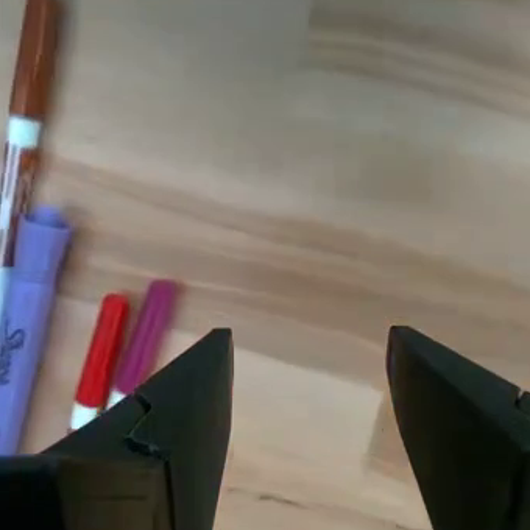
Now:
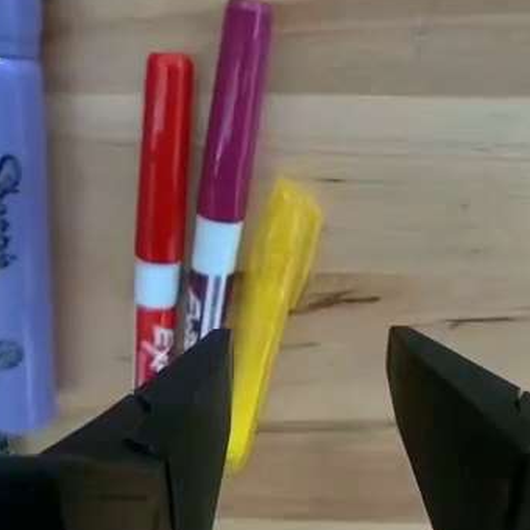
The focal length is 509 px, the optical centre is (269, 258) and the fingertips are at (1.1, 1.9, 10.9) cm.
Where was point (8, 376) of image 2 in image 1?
out of view
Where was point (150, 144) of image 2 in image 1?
[96, 341]
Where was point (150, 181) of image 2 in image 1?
[92, 361]
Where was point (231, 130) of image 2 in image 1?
[140, 347]
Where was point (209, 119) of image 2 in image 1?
[131, 336]
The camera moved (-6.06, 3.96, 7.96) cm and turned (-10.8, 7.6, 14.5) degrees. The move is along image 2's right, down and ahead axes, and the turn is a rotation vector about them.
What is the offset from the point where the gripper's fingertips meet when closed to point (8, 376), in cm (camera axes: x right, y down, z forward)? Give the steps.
Same point in image 1: out of view, so can't triangulate
Depth ~ 12.4 cm
Right of the camera = (x - centre x) * depth / focal length = (8 - 269) * 12.4 / 509 = -6.4 cm
Down from the camera = (y - centre y) * depth / focal length = (376 - 258) * 12.4 / 509 = 2.9 cm
From the fingertips = (right, down, depth) - fingertips = (-6.4, 2.9, 12.4) - (1.1, 1.9, 10.9) = (-7.5, 1.0, 1.5) cm
If I closed now, would that point be between the fingertips? no
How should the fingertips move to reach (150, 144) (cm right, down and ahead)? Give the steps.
Same point in image 1: (96, 341)
Lens distortion: small
Without the rotation = (96, 341) rotated by (10.8, -7.6, -14.5) degrees = (37, 298)
Disparity in y = 298 - 144 = 154 px
Pixels from centre = 298 - 258 = 40 px
Depth = (focal length * move down - pixels from centre * move ahead) / disparity = (509 * 3.96 - 40 * 7.96) / 154 = (2015.64 - 318.4) / 154 = 1697.24 / 154 = 11.0 cm
Right of the camera = (x - centre x) * depth / focal length = (150 - 269) * 11.0 / 509 = -2.6 cm
Down from the camera = (y - centre y) * depth / focal length = (144 - 258) * 11.0 / 509 = -2.5 cm
From the fingertips = (right, down, depth) - fingertips = (-2.6, -2.5, 11.0) - (1.1, 1.9, 10.9) = (-3.7, -4.4, 0.1) cm
If I closed now, would that point be between the fingertips? no
